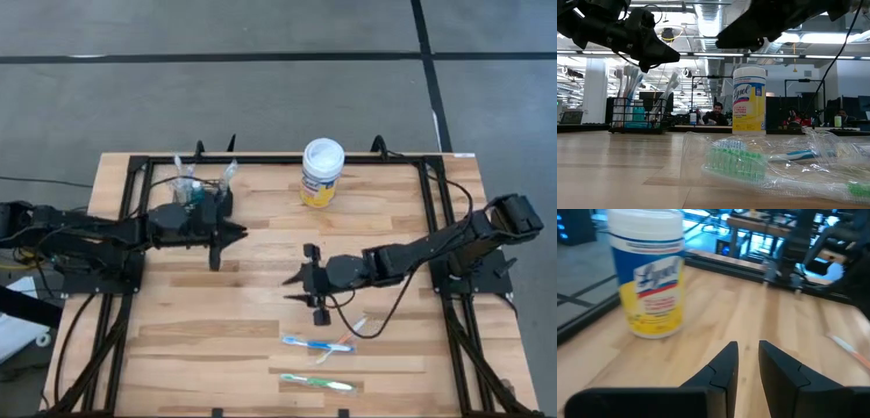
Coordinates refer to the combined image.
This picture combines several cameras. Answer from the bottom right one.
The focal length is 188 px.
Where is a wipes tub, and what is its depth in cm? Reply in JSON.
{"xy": [651, 279], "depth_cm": 28.1}
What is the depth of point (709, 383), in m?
0.060
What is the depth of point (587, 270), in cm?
232.6
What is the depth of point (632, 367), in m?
0.295
